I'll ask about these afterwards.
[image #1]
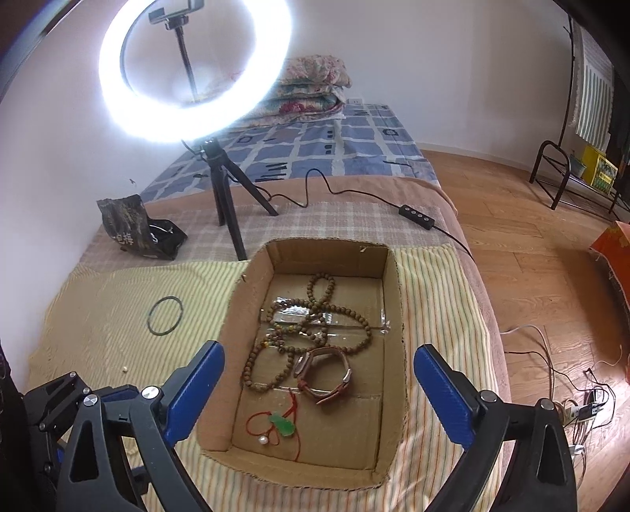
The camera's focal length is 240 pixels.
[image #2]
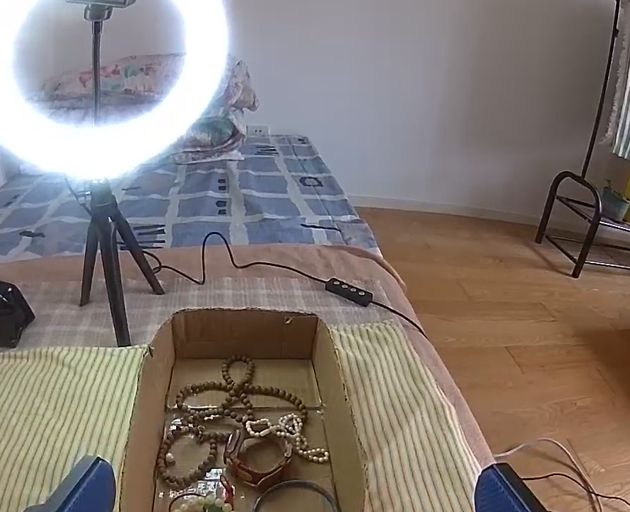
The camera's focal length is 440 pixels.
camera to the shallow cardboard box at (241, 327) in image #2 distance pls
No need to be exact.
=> 45 cm
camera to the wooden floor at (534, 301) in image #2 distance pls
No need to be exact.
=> 135 cm
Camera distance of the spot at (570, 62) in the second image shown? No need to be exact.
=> 166 cm
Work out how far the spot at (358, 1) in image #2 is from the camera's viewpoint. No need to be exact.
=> 150 cm
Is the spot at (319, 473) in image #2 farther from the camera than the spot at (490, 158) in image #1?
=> nope
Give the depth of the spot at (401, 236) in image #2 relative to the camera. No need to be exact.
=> 168 cm
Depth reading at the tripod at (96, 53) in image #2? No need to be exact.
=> 36 cm
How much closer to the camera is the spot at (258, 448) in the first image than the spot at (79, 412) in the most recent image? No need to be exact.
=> 18 cm
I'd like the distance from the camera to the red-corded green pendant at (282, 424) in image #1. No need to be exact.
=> 21 cm
